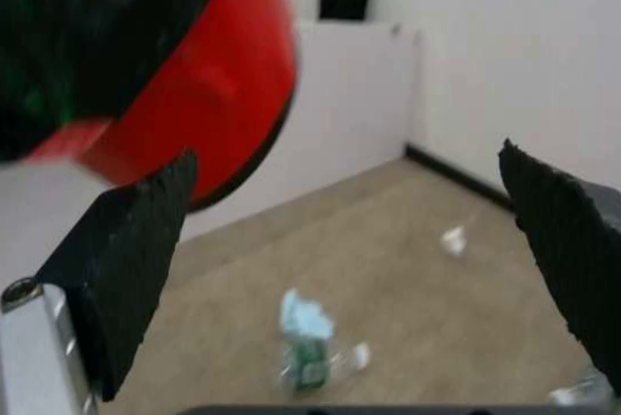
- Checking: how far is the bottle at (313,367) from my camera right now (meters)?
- 0.619 meters
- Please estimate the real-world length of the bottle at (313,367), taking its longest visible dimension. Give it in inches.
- 5.7 inches
